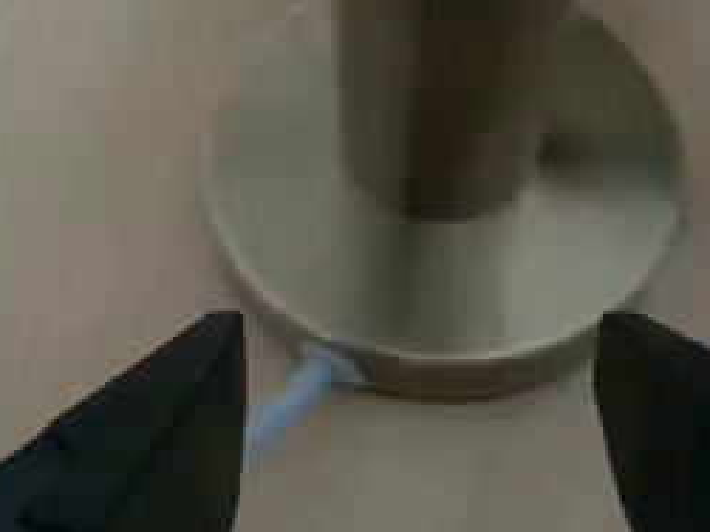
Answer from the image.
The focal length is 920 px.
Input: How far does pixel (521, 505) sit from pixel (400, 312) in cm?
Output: 4.4
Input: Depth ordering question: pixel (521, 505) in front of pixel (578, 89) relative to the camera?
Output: Yes.
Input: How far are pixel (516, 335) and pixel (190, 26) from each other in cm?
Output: 12.5
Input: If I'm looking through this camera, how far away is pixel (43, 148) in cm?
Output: 22.6
